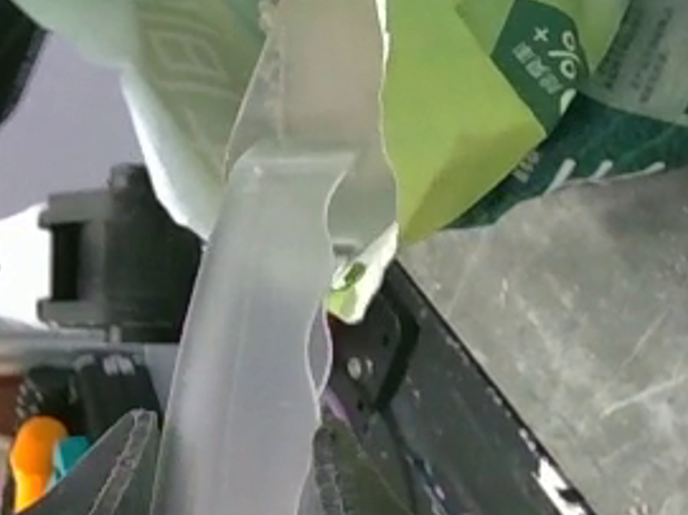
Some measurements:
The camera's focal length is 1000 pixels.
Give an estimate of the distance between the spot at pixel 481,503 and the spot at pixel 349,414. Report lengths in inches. ~4.3 in
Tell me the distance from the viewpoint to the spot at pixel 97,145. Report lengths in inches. I'd estimate 31.1 in.
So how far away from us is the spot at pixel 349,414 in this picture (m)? 0.514 m from the camera.
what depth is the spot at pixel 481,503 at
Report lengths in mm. I'd estimate 423 mm.
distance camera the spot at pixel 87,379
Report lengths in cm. I'd estimate 80.4 cm.
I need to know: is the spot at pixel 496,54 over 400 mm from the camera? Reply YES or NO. NO
